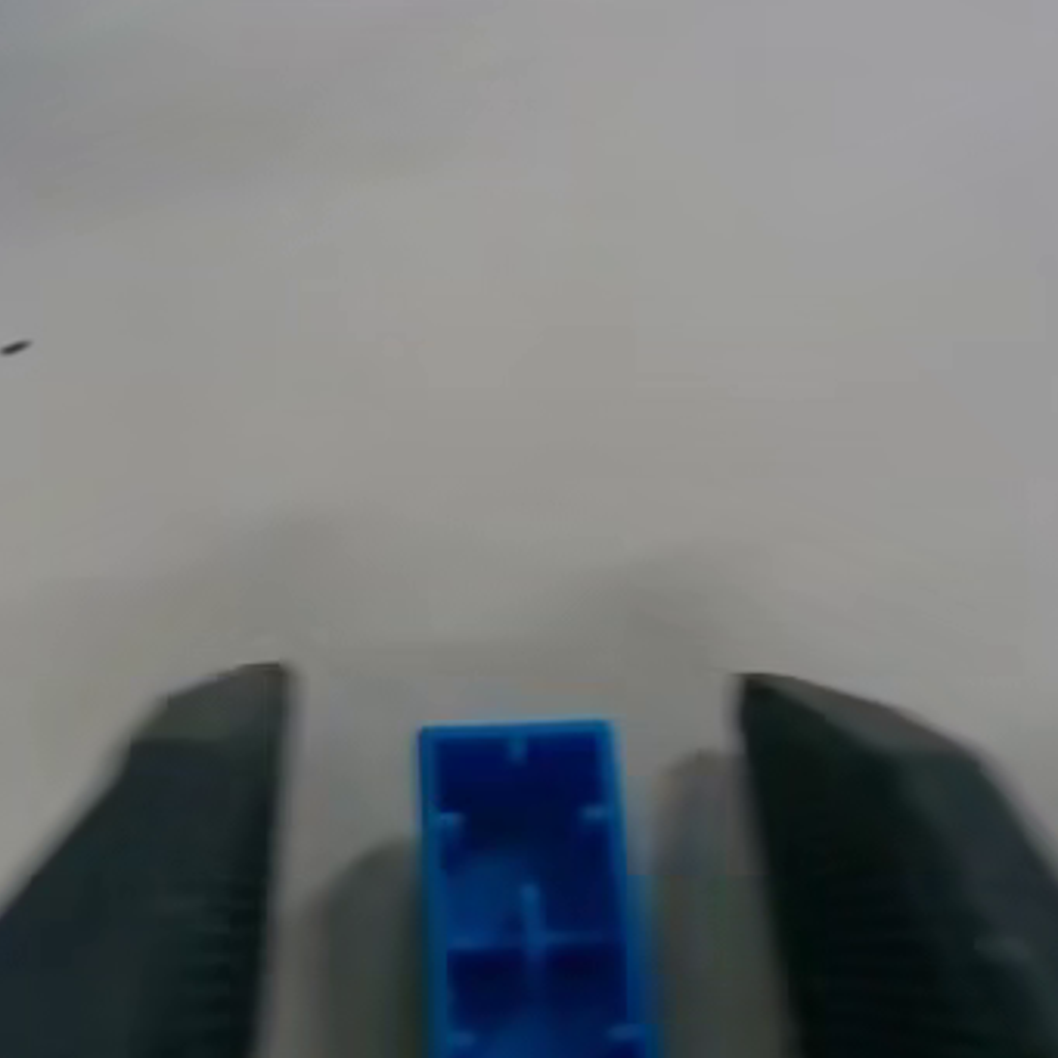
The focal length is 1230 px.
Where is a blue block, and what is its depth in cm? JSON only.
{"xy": [525, 935], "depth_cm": 9.5}
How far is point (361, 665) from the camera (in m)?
0.120
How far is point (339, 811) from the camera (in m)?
0.111
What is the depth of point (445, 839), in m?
0.099
